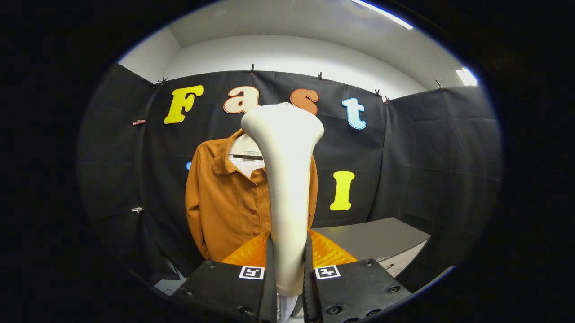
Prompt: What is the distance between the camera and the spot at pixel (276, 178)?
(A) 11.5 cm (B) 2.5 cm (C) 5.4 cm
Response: A

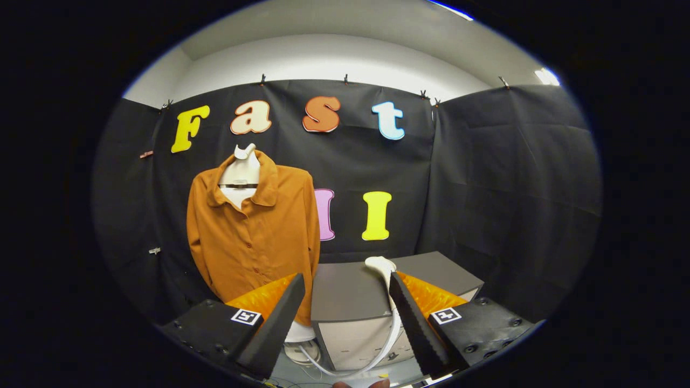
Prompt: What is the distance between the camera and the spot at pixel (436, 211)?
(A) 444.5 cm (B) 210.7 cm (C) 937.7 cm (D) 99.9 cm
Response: D

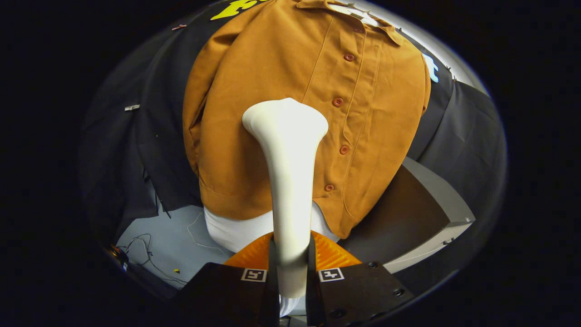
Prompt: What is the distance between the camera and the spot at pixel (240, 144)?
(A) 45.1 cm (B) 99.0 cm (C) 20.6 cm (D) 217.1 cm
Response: C

